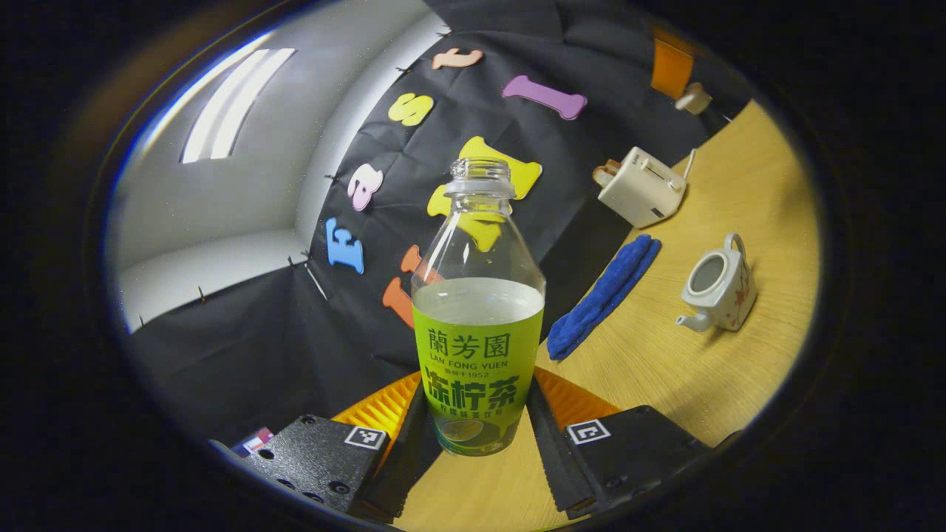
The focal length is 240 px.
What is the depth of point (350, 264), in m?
0.961
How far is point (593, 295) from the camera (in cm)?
46.2
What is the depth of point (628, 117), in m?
0.445
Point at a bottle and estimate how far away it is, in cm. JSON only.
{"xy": [477, 281], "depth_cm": 8.9}
